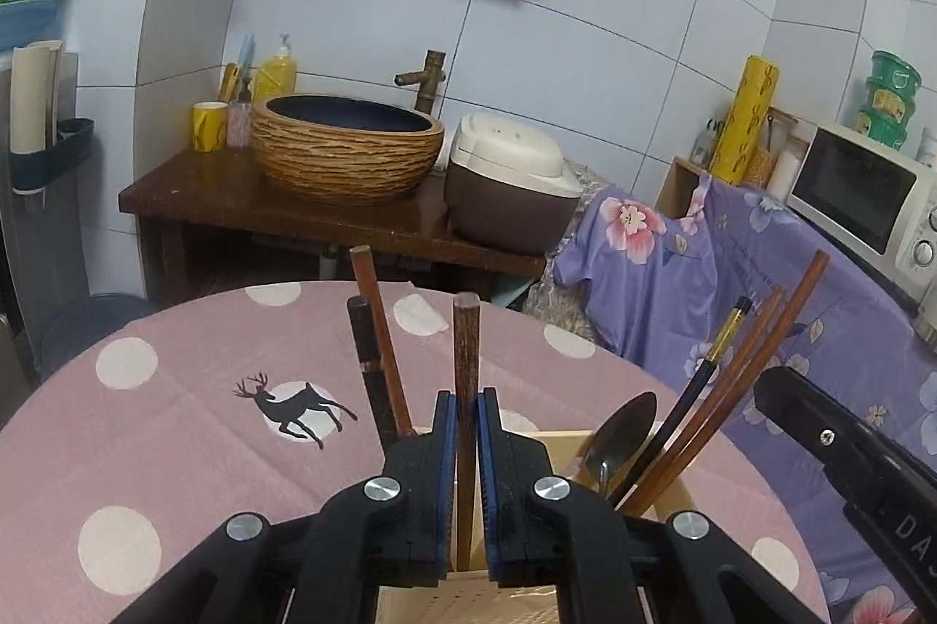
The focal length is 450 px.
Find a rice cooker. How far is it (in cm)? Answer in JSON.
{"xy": [512, 193], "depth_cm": 67.0}
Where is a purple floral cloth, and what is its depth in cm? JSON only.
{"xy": [661, 282], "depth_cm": 77.5}
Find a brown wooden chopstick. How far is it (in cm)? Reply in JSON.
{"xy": [661, 475], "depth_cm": 19.3}
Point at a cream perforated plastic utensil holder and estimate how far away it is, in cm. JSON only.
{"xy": [467, 609], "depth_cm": 16.0}
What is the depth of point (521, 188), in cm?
66.4
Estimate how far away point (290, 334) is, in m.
0.437
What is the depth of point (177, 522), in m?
0.231
